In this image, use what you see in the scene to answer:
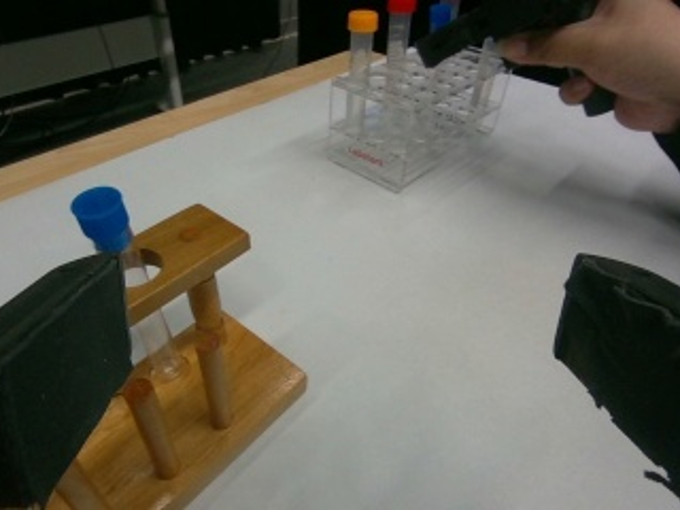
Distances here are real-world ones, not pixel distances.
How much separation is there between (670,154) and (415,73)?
0.641 feet

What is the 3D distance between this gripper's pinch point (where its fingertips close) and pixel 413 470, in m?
0.134

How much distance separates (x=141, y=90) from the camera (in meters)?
2.029

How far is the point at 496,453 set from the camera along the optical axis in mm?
218

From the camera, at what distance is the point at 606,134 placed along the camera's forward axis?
48.0 centimetres

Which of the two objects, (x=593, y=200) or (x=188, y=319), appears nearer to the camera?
(x=188, y=319)

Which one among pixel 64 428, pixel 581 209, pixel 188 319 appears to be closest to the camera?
pixel 64 428

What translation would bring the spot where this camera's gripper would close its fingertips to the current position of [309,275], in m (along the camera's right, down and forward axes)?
(-0.020, 0.006, 0.188)

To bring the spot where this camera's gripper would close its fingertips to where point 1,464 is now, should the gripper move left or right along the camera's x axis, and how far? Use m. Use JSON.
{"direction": "left", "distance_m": 0.044}

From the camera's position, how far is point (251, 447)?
8.28 inches

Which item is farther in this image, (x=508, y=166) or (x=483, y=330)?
(x=508, y=166)

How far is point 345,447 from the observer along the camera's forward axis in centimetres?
21.4

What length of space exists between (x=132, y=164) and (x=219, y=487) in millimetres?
300

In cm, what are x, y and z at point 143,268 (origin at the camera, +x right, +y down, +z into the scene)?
(-7.8, 0.5, 17.7)

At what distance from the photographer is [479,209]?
1.212ft

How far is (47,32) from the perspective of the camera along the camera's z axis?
5.400 ft

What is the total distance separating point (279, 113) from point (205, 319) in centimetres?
32.5

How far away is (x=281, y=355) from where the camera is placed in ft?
0.764

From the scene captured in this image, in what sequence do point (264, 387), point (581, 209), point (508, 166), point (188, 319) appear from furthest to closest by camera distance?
point (508, 166) → point (581, 209) → point (188, 319) → point (264, 387)

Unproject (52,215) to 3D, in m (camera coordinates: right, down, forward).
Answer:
(-0.219, -0.030, 0.332)

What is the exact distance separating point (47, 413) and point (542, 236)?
34.2 centimetres

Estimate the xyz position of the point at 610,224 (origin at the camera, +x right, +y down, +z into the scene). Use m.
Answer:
(0.202, -0.023, 0.363)

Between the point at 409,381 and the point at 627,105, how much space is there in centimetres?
24.7

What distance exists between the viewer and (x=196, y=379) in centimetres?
21.8

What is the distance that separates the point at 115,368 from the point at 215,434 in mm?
133

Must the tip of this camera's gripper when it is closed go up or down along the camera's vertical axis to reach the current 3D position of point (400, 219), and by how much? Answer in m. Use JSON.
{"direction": "up", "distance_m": 0.034}

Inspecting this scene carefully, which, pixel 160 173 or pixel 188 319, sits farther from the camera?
pixel 160 173
